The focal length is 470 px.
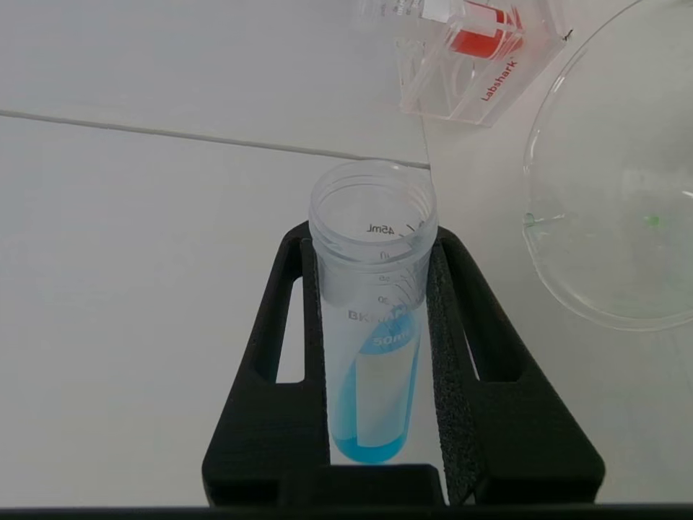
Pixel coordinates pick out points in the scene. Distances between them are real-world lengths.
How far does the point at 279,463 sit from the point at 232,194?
1.088ft

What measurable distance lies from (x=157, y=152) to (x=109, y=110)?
2.08 inches

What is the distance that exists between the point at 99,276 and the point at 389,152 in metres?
0.27

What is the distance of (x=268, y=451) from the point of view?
6.9 centimetres

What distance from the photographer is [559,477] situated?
2.53 inches

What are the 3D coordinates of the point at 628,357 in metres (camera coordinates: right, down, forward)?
(0.150, 0.052, 0.251)

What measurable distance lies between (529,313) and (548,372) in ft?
0.14

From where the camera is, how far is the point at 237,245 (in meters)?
0.36

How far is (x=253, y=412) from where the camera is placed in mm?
75

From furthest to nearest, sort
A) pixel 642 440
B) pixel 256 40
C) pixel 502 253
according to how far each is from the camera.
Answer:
pixel 256 40
pixel 502 253
pixel 642 440

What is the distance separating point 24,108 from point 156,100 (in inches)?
3.82

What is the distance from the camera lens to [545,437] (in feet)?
0.23

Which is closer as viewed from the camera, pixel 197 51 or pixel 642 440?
pixel 642 440

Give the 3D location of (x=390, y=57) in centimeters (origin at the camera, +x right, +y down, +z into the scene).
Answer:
(4.6, -21.6, 49.5)

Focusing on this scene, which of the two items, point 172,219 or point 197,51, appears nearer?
point 172,219

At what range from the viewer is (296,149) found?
1.357 feet

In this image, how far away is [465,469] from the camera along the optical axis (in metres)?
0.07

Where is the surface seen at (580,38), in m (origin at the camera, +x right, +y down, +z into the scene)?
(0.137, -0.130, 0.274)

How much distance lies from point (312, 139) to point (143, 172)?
0.15 m

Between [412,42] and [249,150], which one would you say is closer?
[412,42]

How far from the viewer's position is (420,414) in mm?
349

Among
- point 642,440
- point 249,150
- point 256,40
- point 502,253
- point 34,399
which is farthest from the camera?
point 256,40

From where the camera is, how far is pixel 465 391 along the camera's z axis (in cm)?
7.7
